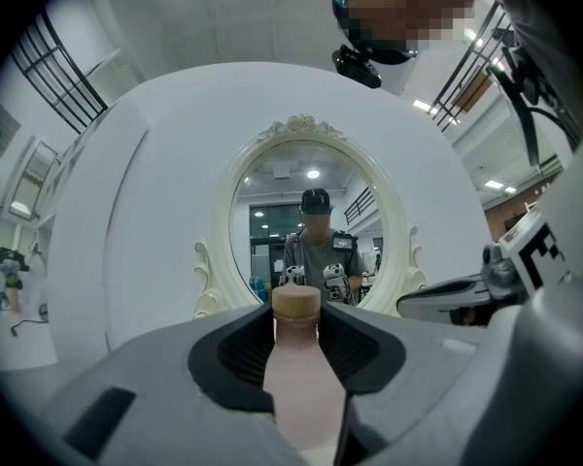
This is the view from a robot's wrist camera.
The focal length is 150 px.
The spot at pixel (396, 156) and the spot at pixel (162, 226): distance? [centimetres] 84.3 cm
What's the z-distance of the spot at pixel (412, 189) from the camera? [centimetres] 40.3 cm
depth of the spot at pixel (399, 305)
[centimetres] 14.1 cm
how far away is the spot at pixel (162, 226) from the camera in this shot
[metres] 0.379 m
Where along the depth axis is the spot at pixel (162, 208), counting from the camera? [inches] 15.6 in
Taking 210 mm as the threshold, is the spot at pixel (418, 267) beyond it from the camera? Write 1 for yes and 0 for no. 1
